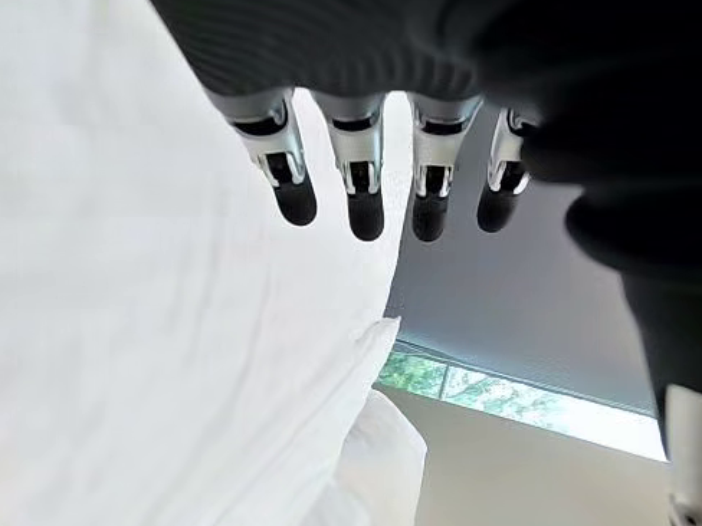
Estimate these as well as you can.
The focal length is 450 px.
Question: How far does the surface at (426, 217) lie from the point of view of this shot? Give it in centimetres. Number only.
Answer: 17.7

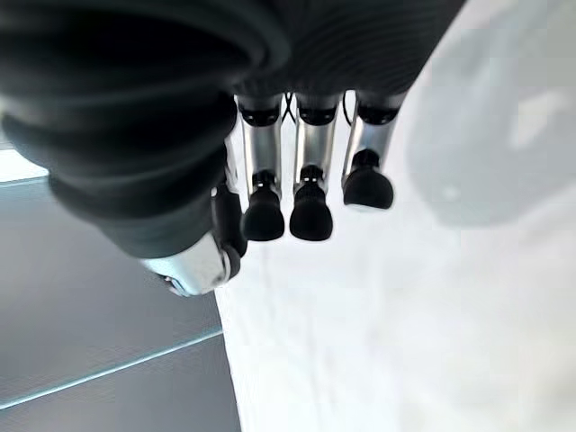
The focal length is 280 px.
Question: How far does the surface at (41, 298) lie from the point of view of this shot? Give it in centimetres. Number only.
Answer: 88.5

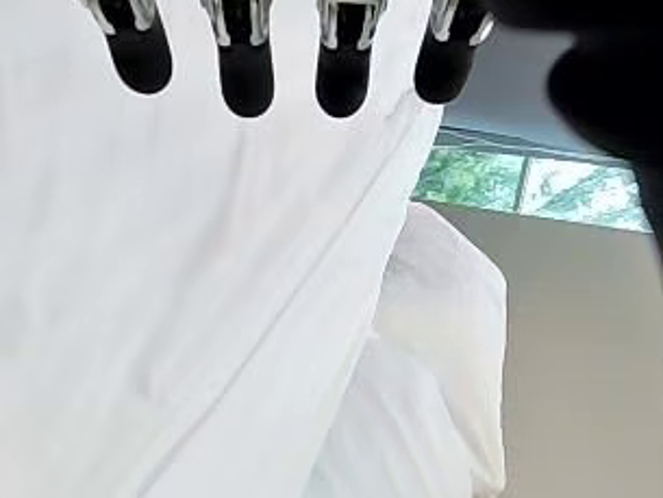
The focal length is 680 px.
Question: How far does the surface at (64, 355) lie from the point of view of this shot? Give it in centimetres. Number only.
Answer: 30.3

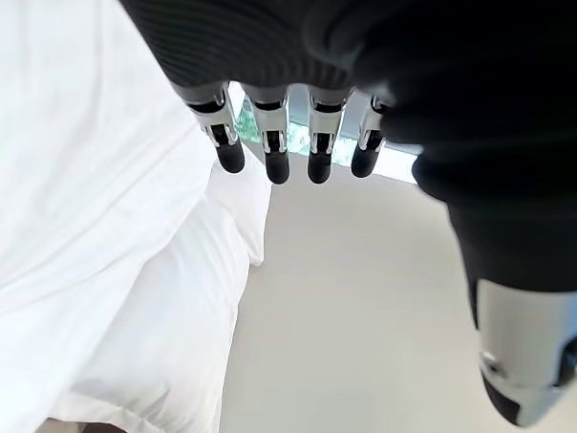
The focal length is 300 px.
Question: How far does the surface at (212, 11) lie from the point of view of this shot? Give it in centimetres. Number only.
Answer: 6.4

